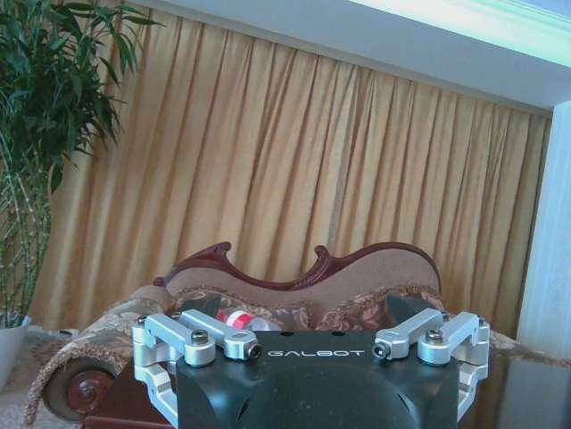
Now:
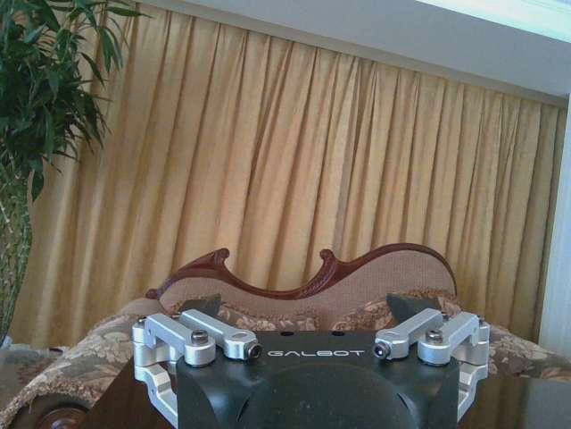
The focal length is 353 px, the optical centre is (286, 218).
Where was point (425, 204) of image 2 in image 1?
[416, 206]
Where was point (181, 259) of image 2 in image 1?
[186, 250]
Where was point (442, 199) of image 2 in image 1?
[433, 202]
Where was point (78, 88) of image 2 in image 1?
[98, 90]
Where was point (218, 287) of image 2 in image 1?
[219, 277]
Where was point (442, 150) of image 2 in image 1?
[434, 156]
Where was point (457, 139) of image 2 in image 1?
[448, 146]
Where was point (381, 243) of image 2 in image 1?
[373, 241]
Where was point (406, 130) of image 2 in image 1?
[400, 135]
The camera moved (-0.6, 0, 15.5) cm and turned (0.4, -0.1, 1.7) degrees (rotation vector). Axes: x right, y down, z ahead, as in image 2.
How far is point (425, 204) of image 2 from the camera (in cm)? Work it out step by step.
In image 1: (416, 206)
Lens distortion: small
Corrected for the turn = (416, 206) rotated by (-0.4, 0.1, -1.7) degrees = (416, 205)
Disparity in x = 416 − 425 = -9 px, too small to triangulate
Depth by eye ≈ 261.6 cm
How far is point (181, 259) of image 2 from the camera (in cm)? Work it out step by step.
In image 1: (186, 250)
Lens distortion: small
Corrected for the turn = (186, 250) rotated by (-0.4, 0.1, -1.7) degrees = (188, 255)
Disparity in x = 188 − 181 = 7 px, too small to triangulate
Depth by eye ≈ 231.1 cm
